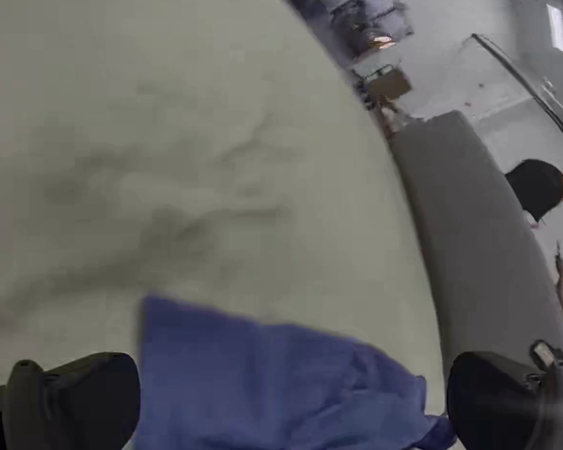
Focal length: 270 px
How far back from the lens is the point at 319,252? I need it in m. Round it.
0.37 m from the camera.
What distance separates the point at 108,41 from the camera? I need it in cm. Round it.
Maybe 19 cm.
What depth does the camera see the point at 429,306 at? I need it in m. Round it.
0.91 m.
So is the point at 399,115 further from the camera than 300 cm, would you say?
Yes
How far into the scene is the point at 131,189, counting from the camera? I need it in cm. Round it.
I'd estimate 18 cm.
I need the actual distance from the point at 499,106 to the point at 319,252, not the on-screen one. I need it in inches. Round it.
Approximately 341 in.
